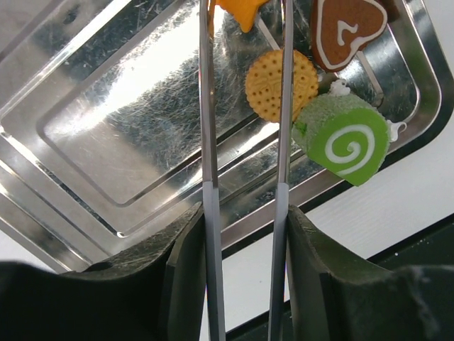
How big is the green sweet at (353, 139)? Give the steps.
True size ≈ 6.2 cm
Endpoints: (303, 109), (384, 158)
Size in pixels = √((384 - 303)² + (158 - 109)²) = 95 px
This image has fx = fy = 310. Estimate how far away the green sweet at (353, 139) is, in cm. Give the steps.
Depth = focal length × true size / size in pixels = 310 × 6.2 / 95 = 20.2 cm
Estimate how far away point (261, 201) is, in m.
0.25
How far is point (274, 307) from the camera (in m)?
0.12
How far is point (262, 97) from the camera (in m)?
0.20
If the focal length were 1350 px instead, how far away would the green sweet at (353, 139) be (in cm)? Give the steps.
Depth = focal length × true size / size in pixels = 1350 × 6.2 / 95 = 88.1 cm
